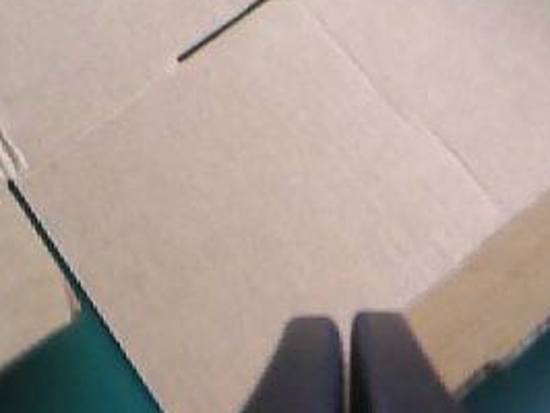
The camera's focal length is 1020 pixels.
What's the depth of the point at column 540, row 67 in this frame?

28.5 cm

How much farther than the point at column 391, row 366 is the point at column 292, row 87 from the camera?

19.4 cm

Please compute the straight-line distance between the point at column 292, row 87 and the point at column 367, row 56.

2.4 cm

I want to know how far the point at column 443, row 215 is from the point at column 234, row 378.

7.0 cm

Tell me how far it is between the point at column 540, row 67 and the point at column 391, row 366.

20.2 cm

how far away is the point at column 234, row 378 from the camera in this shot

27.1 cm

